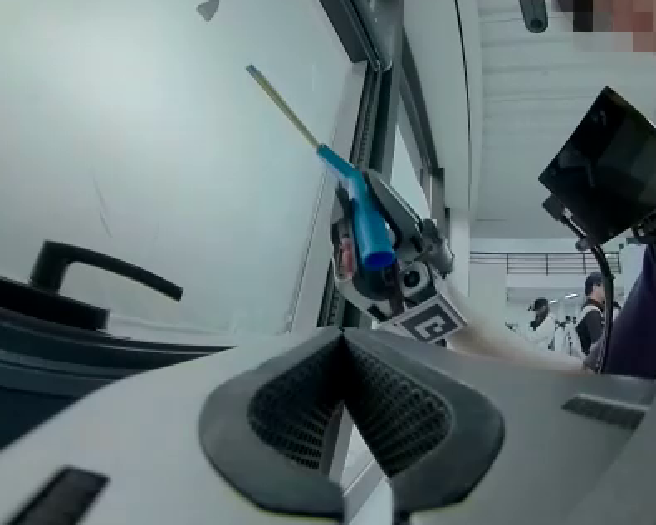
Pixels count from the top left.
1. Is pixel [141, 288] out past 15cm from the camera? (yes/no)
Yes
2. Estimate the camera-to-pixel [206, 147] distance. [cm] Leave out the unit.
29.5
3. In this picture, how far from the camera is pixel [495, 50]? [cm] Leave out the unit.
107.7
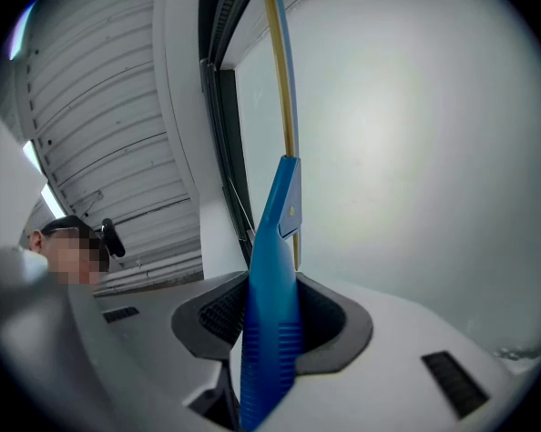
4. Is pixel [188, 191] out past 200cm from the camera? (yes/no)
No
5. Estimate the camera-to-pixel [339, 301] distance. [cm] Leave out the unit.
6.1
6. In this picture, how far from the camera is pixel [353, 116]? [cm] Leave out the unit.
10.9
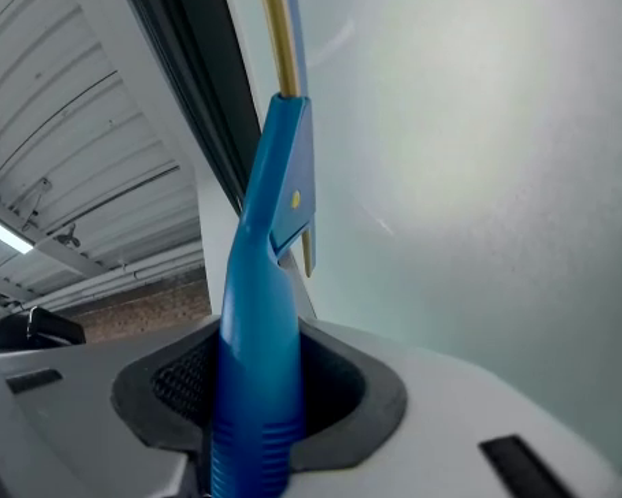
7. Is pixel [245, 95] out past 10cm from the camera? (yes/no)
Yes
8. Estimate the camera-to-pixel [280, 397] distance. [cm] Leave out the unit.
7.6
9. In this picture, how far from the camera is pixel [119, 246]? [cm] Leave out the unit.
166.0
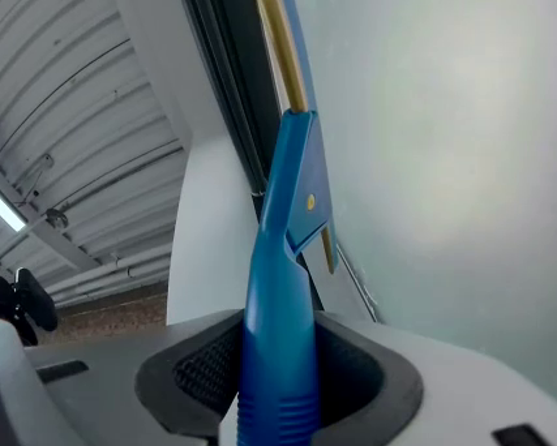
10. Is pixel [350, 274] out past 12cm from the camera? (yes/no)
Yes
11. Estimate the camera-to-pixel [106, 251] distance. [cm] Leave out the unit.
178.3
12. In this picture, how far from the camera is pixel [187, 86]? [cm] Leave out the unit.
83.5
